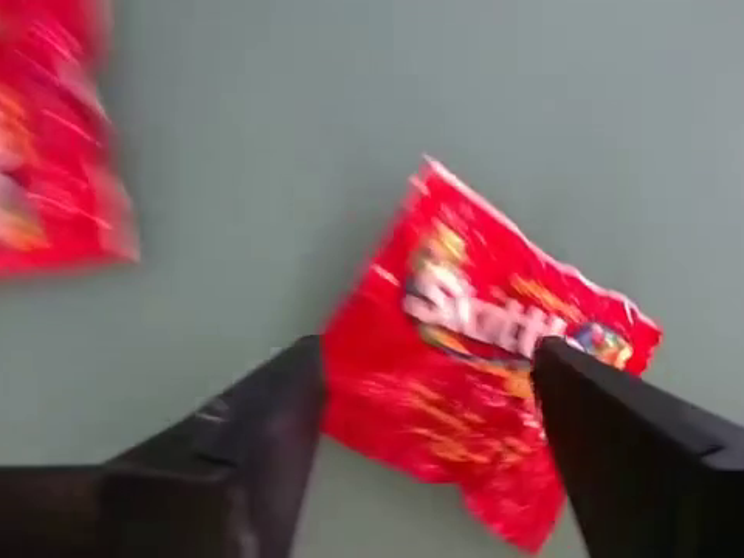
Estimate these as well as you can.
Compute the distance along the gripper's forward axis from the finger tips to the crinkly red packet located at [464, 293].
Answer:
It's 0.8 inches.
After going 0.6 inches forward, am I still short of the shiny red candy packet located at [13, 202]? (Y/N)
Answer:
Y
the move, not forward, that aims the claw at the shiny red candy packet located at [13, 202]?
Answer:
4.1 inches to the left and 1.2 inches up in the gripper frame.
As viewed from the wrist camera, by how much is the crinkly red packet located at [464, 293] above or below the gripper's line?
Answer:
You need 0.3 inches up.
